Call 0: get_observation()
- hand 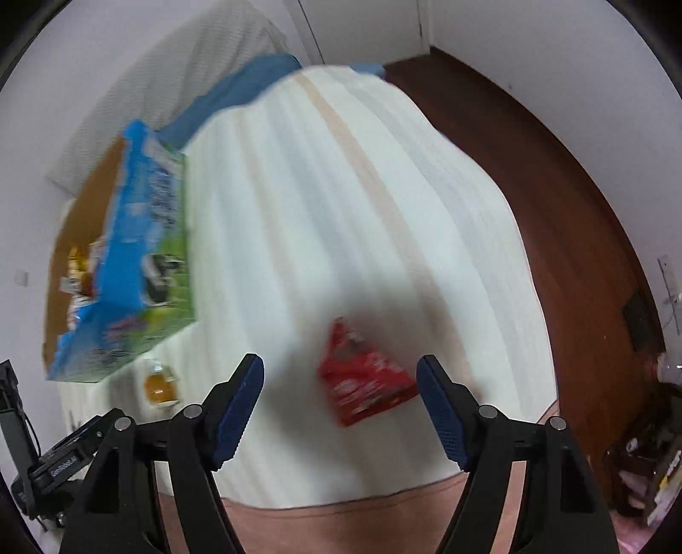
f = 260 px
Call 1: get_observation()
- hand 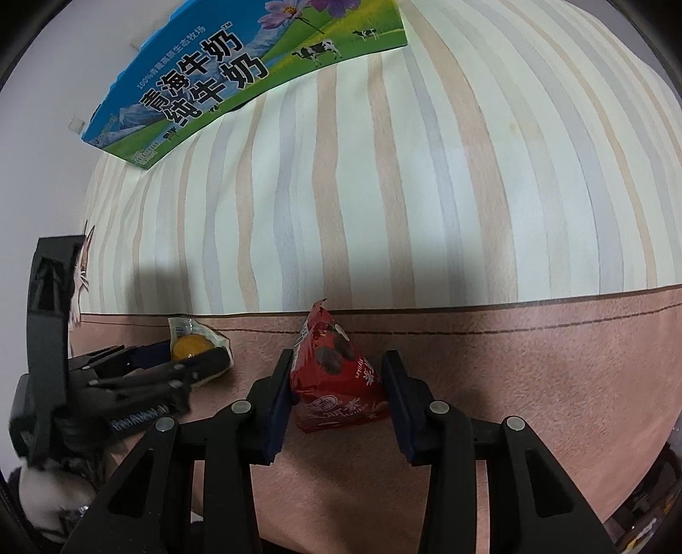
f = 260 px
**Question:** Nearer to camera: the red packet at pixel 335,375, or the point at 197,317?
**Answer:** The red packet at pixel 335,375

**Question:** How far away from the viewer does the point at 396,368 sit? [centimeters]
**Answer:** About 9.9cm

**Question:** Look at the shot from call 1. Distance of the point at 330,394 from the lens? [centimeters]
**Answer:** About 9.2cm

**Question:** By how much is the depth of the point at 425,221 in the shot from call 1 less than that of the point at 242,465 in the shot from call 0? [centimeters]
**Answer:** 6.5cm

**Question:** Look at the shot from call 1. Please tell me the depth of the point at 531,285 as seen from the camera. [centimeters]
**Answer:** About 9.6cm

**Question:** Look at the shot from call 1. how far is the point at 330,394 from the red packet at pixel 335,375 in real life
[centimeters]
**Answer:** About 0.8cm

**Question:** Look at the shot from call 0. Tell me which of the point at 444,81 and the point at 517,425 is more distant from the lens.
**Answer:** The point at 444,81

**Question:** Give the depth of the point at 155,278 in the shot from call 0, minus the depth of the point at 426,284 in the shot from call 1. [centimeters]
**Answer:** 7.7cm

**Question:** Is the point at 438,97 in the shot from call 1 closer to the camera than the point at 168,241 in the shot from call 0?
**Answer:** Yes

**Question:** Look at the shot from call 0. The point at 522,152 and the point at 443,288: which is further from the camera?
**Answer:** The point at 522,152

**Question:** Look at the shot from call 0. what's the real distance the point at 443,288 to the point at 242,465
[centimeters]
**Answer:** About 21.8cm

